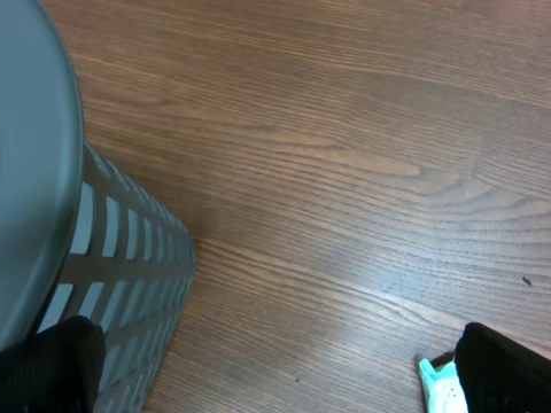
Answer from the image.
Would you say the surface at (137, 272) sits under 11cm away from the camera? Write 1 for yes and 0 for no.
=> 0
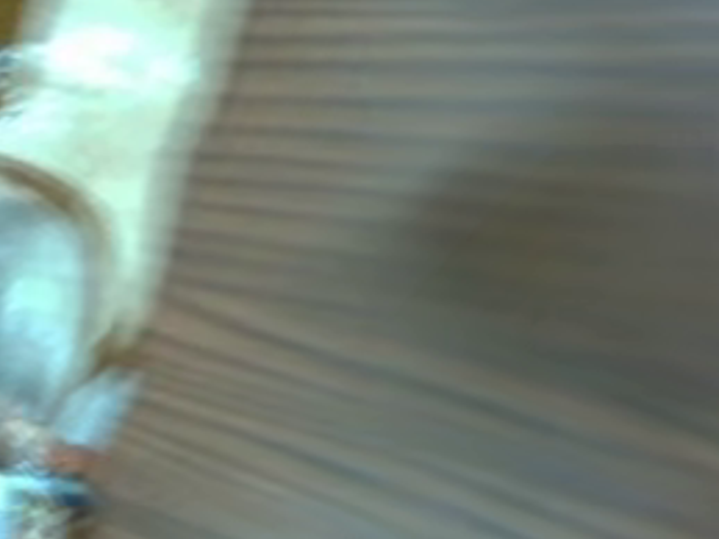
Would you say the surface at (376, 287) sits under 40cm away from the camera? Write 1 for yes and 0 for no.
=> 1
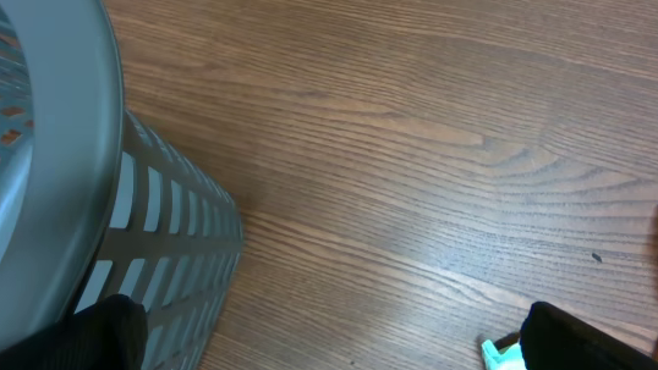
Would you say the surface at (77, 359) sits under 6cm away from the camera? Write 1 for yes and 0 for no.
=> 0
